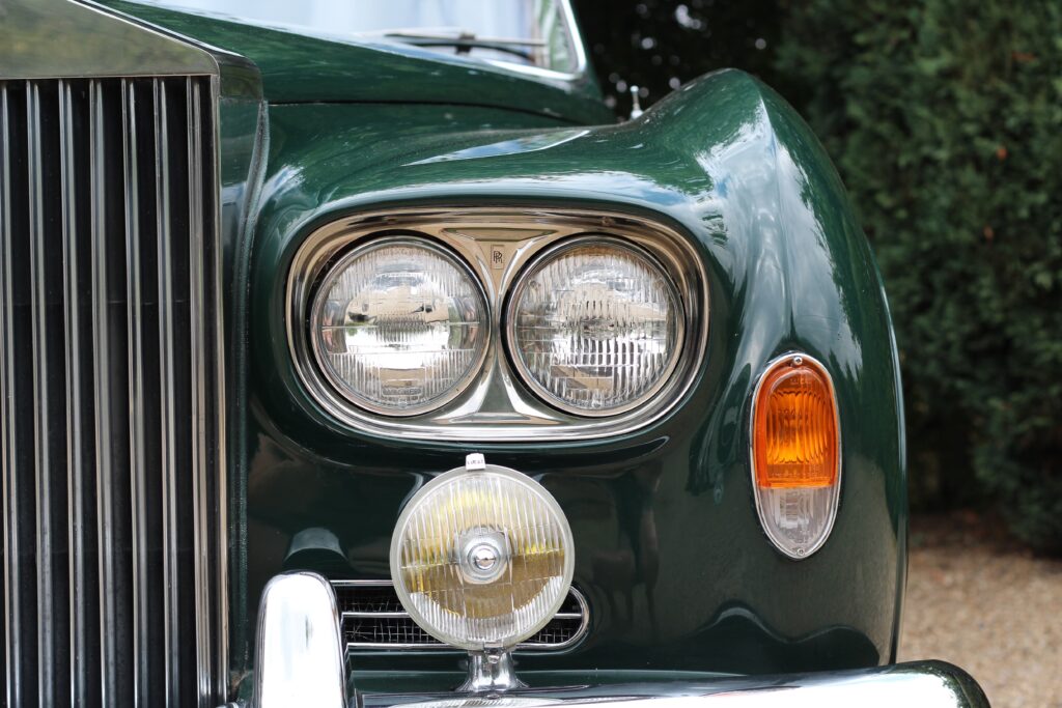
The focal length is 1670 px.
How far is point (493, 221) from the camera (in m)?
1.30
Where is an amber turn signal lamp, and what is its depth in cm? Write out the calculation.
Pixel: (797, 453)
Edge pixels: (794, 354), (799, 558)
Apparent span = sqrt((799 - 794)**2 + (558 - 354)**2) = 204 px
True span ~ 16.0 cm
Distance = focal length * true span / apparent span = 1670 * 16.0 / 204 = 131.0 cm
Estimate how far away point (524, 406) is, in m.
1.31
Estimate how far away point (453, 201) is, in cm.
128.4
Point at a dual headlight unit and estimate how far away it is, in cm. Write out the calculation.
Pixel: (446, 323)
Edge pixels: (309, 323), (681, 327)
Apparent span = sqrt((681 - 309)**2 + (327 - 323)**2) = 372 px
True span ~ 29.1 cm
Distance = focal length * true span / apparent span = 1670 * 29.1 / 372 = 130.6 cm
